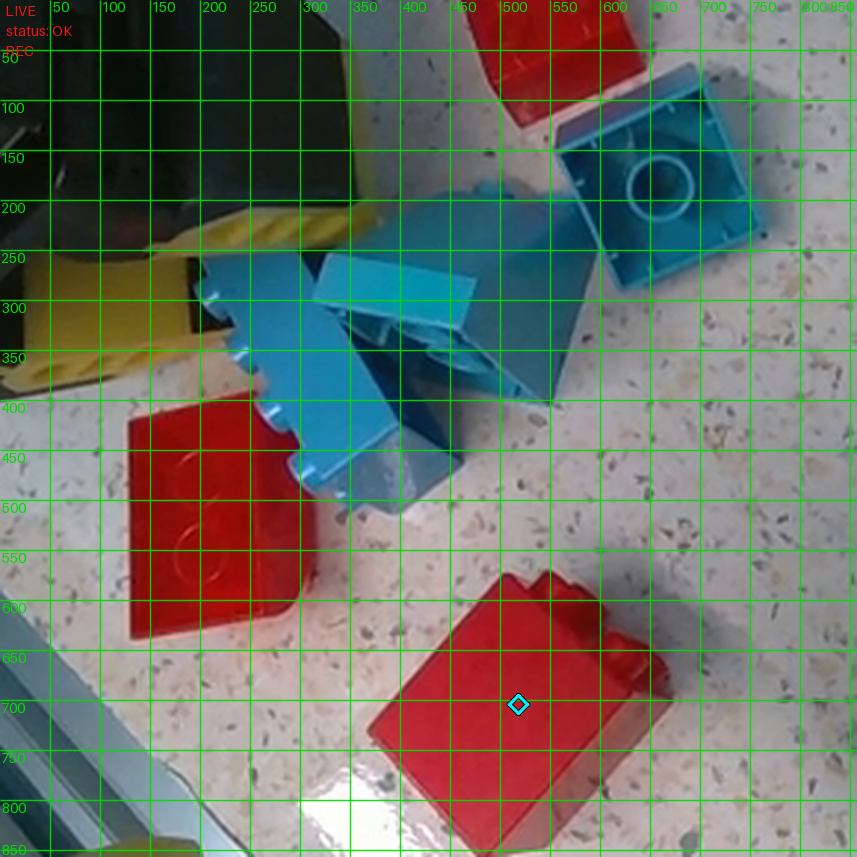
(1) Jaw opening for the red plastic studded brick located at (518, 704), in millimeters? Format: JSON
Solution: {"result_mm": 47}
